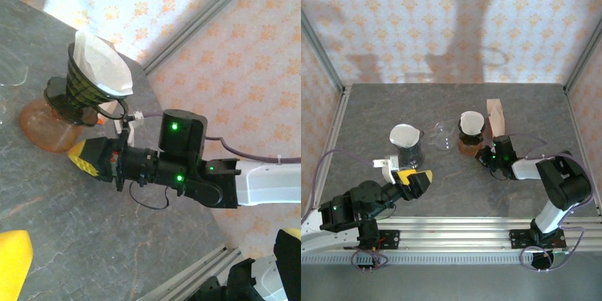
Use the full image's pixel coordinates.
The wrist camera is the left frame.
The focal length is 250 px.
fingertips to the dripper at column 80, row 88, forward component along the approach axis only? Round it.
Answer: Approx. 27 centimetres
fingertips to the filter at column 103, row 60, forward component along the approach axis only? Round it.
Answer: Approx. 29 centimetres
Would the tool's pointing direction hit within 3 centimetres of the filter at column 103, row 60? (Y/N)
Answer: N
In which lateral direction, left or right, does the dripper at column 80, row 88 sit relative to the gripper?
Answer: Left
